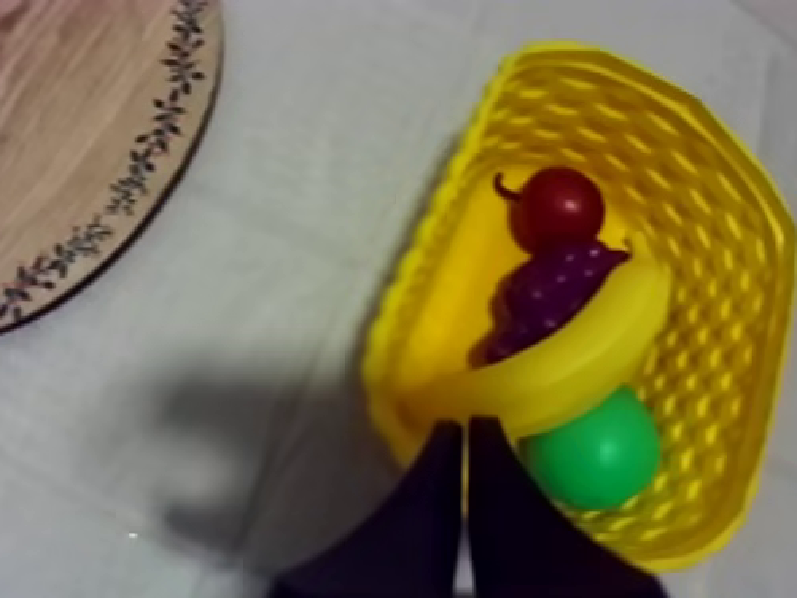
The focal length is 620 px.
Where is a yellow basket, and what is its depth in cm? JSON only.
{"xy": [578, 110], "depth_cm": 30.1}
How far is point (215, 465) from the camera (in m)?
0.264
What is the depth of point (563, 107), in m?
0.299
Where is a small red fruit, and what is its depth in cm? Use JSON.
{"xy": [559, 205], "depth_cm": 30.9}
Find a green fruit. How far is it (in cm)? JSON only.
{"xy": [592, 460], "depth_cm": 27.0}
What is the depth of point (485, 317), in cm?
31.9
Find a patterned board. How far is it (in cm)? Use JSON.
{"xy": [77, 77], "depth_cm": 27.4}
